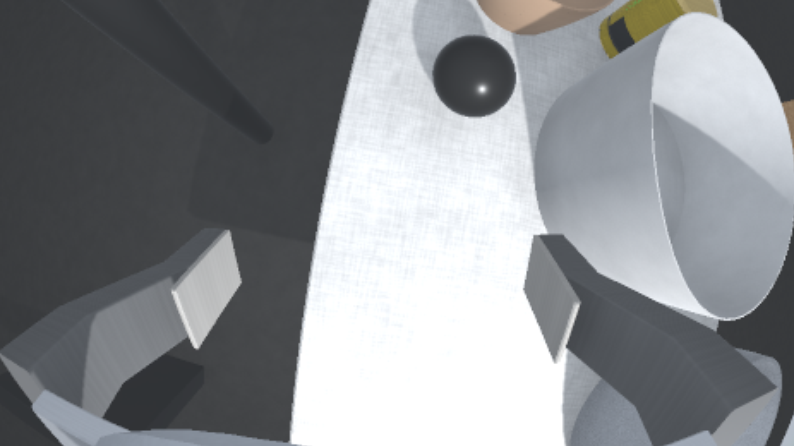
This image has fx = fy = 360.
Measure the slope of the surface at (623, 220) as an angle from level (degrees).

89

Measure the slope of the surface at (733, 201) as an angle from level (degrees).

88

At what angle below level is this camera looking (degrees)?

83

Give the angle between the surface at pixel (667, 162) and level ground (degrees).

0

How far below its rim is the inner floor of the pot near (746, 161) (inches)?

5.8

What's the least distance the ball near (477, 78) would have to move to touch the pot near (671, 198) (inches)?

1.8

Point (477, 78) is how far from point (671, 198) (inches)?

10.8

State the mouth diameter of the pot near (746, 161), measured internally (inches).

8.6

